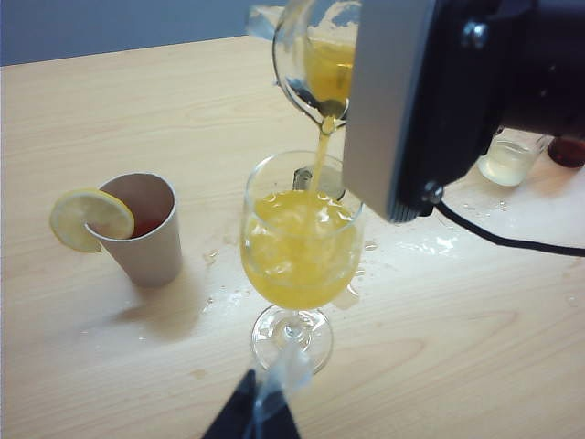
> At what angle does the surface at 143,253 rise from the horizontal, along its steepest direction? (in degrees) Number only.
83
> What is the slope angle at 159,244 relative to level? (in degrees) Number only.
83
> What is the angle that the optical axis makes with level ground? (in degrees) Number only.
52
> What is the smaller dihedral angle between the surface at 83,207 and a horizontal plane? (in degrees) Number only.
59
